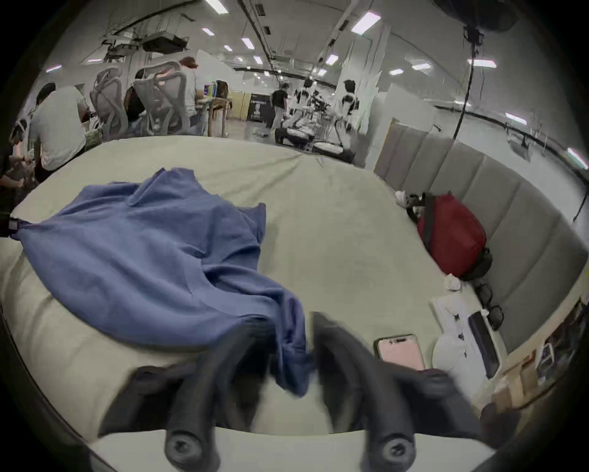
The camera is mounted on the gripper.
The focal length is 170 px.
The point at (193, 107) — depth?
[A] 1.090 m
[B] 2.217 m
A
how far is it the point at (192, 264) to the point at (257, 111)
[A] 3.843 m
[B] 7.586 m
B
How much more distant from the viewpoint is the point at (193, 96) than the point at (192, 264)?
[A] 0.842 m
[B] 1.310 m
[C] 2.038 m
A
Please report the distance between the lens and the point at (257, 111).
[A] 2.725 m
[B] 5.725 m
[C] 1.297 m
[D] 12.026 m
B
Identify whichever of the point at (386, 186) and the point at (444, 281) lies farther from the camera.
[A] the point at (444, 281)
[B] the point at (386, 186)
B
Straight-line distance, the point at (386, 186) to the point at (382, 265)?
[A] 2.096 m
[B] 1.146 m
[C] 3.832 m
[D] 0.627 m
D
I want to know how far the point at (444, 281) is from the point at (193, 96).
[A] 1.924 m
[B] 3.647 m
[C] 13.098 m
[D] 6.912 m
A
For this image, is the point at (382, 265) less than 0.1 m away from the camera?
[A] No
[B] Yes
A
